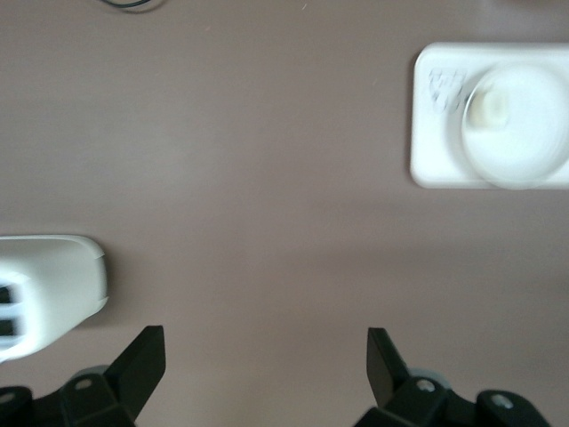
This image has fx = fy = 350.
- Say the depth of the surface at (x=344, y=341). A rough figure will do.
- About 60cm from the camera.
- What distance separates the surface at (x=116, y=274) from the plate at (x=524, y=133)? A rough figure will do.
- Just about 72cm.
- How far do you reckon the surface at (x=274, y=188) is from the surface at (x=242, y=355)? A rough figure will do.
- 29cm
- How far back from the lens is the plate at (x=524, y=133)? A rough figure will do.
- Somewhere near 57cm.
- Compute the depth of the surface at (x=159, y=141) in camera coordinates. A rough figure will do.
- The depth is 55cm.
- What distance is the surface at (x=274, y=188) from the camera at? A rough figure will do.
- The surface at (x=274, y=188) sits about 57cm away.
